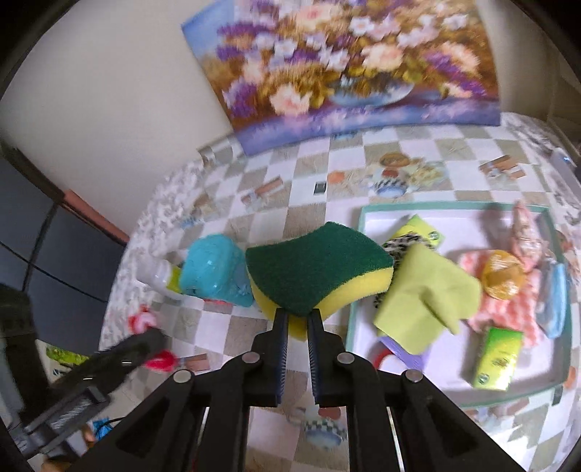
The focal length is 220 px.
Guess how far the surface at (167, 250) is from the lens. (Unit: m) about 0.480 m
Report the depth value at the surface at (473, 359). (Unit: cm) about 16.4 cm
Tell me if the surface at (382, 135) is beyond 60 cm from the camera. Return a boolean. false
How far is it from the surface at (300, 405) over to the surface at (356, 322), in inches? about 4.8 in
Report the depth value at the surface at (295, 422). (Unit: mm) about 218 mm
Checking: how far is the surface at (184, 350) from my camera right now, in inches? about 13.0 in
